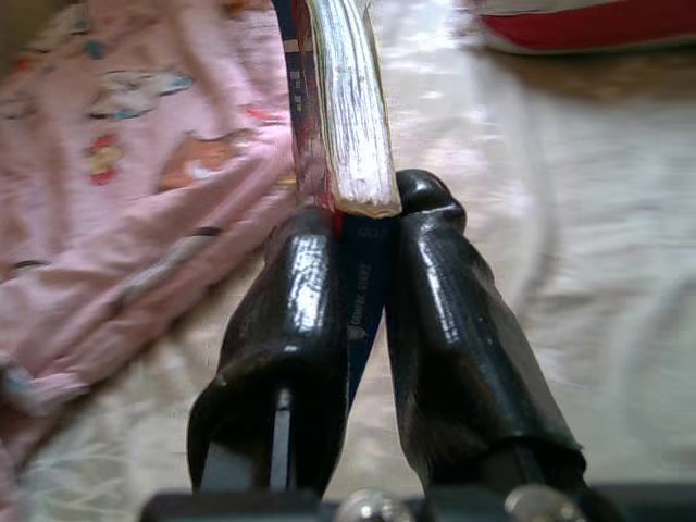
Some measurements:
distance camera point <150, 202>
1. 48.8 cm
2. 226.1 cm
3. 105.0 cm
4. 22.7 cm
1. 48.8 cm
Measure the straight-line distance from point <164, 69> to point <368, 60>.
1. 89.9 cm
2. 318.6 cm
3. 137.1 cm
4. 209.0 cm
1. 89.9 cm
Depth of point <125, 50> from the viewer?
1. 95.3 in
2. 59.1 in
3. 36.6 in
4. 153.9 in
3. 36.6 in
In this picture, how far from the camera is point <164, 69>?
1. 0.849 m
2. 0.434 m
1. 0.849 m
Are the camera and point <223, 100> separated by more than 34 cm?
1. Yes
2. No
1. Yes
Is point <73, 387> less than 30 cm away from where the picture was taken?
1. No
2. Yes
1. No
